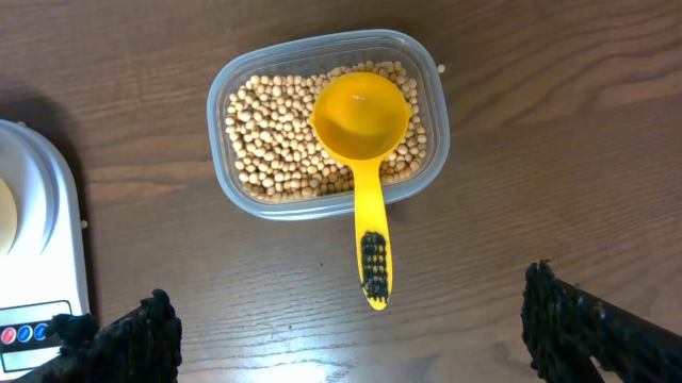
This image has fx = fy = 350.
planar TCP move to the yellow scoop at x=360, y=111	Right: 0.016 m, then up: 0.019 m
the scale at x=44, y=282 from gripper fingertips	0.312 m
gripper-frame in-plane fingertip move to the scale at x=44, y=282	Left: 0.245 m, then down: 0.117 m
